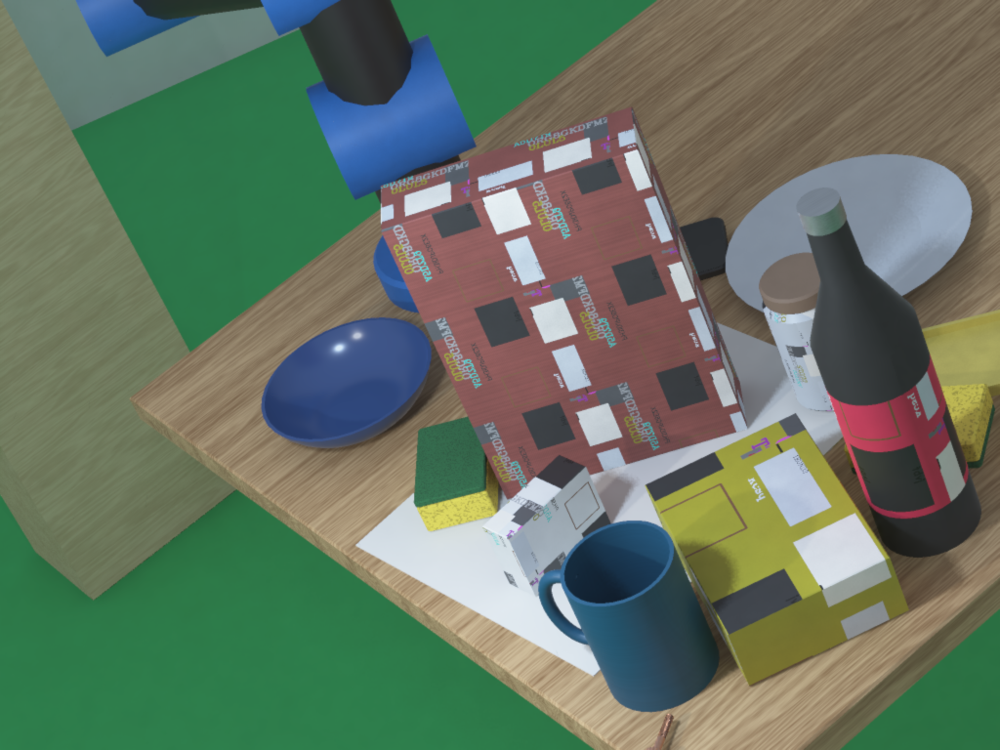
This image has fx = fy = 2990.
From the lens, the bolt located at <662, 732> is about 2.08 m away.
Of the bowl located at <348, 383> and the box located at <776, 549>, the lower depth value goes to the box.
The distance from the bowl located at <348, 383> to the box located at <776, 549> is 0.54 m.
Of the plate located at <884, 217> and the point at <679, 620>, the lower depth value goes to the point at <679, 620>.
